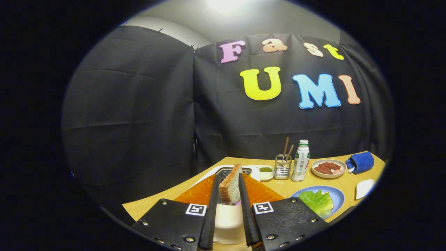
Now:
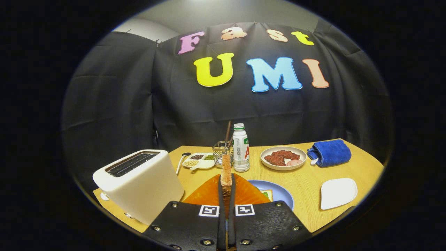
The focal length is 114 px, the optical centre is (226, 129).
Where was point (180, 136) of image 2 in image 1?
[226, 147]
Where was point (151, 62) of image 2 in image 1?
[191, 67]
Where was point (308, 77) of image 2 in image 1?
[344, 94]
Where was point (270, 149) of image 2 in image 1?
[318, 161]
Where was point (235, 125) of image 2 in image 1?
[301, 141]
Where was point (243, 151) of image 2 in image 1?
[305, 164]
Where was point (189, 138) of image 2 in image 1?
[236, 150]
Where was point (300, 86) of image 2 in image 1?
[339, 103]
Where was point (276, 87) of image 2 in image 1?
[320, 104]
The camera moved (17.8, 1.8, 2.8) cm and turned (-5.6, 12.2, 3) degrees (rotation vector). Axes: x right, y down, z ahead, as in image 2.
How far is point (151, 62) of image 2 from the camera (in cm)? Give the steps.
In image 1: (191, 67)
Lens distortion: too large to triangulate
Estimated depth ≈ 74.8 cm
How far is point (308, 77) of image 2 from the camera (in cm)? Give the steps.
In image 1: (344, 94)
Lens distortion: too large to triangulate
Estimated depth ≈ 57.9 cm
